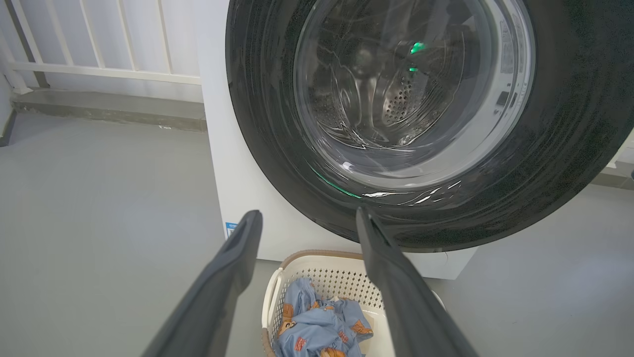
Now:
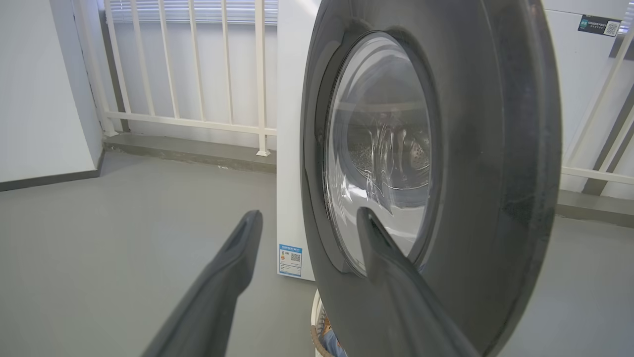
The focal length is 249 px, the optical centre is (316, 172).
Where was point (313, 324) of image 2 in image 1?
[264, 326]
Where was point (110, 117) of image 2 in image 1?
[17, 70]
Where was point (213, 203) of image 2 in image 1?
[152, 171]
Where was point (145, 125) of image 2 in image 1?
[66, 78]
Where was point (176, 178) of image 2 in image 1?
[106, 142]
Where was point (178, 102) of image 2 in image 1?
[100, 48]
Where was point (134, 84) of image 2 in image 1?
[41, 25]
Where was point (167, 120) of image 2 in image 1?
[89, 70]
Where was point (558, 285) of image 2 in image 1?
[522, 242]
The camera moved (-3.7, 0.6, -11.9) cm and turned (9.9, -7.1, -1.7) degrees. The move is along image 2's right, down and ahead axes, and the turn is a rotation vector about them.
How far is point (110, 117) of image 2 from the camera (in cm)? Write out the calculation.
Match in image 1: (17, 70)
Lens distortion: too large to triangulate
Estimated depth: about 150.9 cm
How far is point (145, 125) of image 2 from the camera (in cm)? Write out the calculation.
Match in image 1: (66, 78)
Lens distortion: too large to triangulate
Estimated depth: about 157.3 cm
